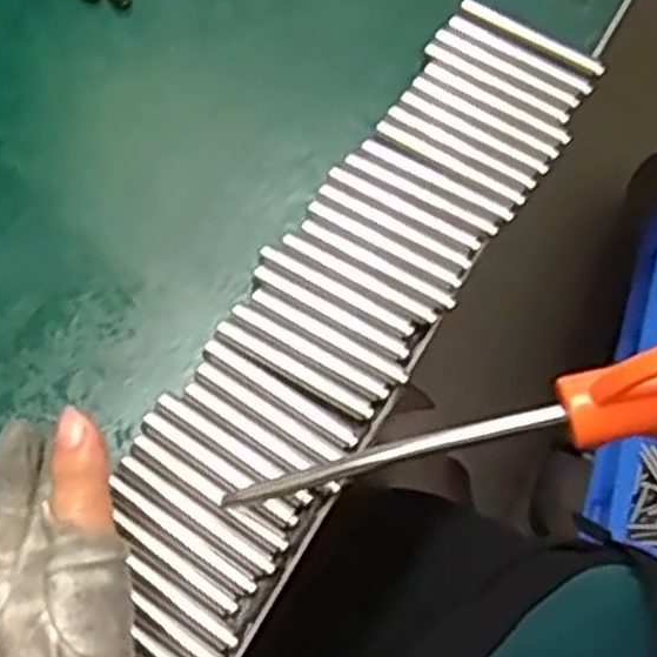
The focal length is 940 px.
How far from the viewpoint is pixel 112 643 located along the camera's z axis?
240 millimetres

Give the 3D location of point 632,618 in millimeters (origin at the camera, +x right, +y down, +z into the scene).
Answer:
(131, 126, 428)

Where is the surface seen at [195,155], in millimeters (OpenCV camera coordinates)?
(-49, -64, 344)

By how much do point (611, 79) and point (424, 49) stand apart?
4.472 ft

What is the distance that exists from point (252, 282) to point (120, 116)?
0.087 metres

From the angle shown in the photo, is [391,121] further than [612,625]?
No

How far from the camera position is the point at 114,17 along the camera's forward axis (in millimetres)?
368

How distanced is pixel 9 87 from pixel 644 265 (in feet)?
2.661

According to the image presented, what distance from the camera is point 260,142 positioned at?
0.345 meters

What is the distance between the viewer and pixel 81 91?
0.352 m

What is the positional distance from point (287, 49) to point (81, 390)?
15.7 centimetres

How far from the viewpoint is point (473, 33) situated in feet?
1.191

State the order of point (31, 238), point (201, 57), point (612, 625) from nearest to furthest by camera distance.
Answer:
point (31, 238)
point (201, 57)
point (612, 625)

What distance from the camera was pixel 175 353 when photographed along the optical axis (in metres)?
0.315

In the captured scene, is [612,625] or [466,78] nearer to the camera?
[466,78]

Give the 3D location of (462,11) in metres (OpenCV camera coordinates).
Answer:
(0.051, -0.122, 0.366)

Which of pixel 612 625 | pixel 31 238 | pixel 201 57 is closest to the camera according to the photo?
pixel 31 238

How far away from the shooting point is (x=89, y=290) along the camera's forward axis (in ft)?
1.056

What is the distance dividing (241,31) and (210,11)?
1.6cm

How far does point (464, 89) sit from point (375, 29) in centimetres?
4.4

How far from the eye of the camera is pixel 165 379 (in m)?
0.311

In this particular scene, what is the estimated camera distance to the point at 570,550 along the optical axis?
50.7 cm

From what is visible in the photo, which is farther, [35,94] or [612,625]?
[612,625]
